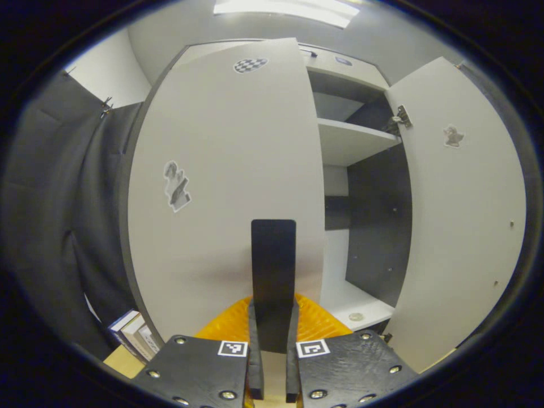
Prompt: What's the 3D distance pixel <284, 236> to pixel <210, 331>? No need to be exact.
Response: 8 centimeters

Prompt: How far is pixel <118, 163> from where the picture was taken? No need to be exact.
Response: 32 centimeters

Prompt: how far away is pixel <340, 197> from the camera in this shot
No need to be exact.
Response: 32 centimeters

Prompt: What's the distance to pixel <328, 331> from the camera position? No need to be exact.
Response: 7 centimeters

